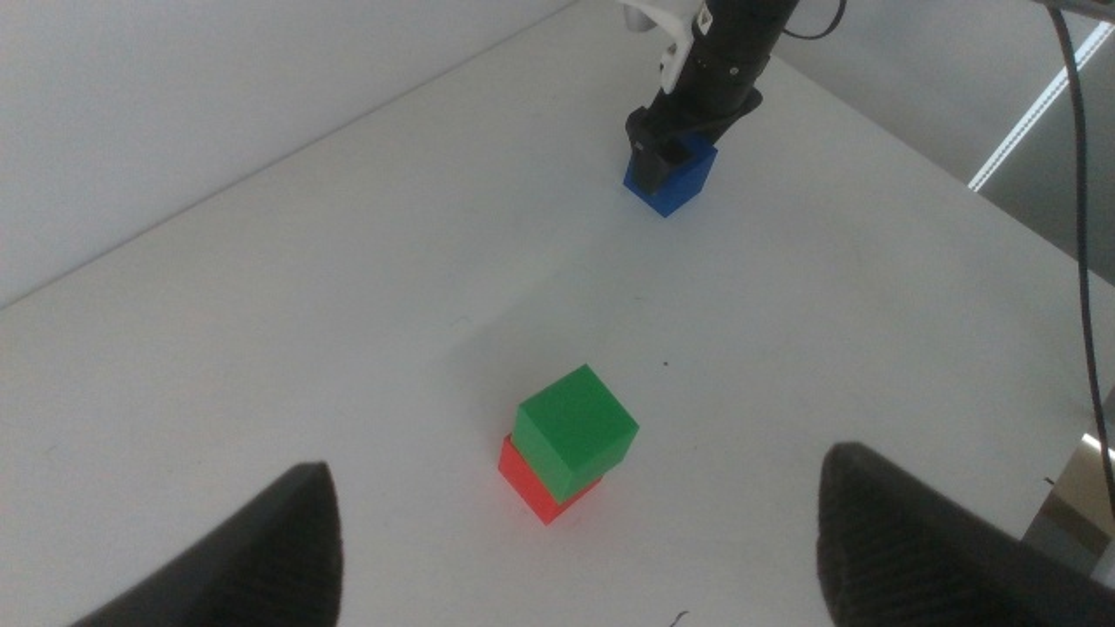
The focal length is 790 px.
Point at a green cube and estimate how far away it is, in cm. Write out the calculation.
Pixel: (575, 425)
Opposite edges: (542, 391), (604, 473)
Apparent size = √((604 − 542)² + (473 − 391)²) = 103 px
Physical size ≈ 6.0 cm
Distance from the camera = focal length × physical size ÷ apparent size = 790 × 6.0 ÷ 103 = 46.0 cm
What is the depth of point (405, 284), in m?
0.630
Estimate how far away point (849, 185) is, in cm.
74.2
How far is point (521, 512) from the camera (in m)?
0.521
